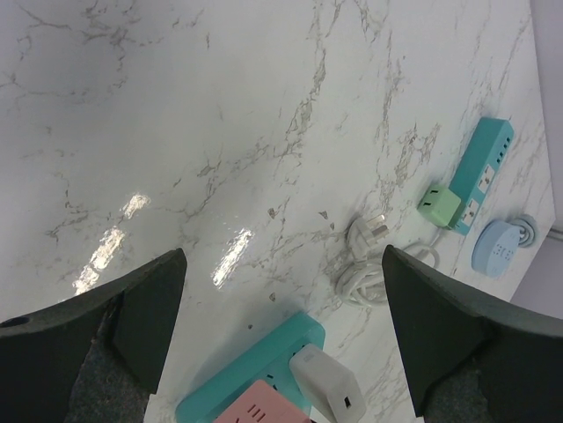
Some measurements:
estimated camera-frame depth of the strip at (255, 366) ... 307 mm.
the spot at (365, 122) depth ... 326 mm.
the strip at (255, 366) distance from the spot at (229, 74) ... 242 mm.
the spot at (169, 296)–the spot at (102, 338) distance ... 47 mm.
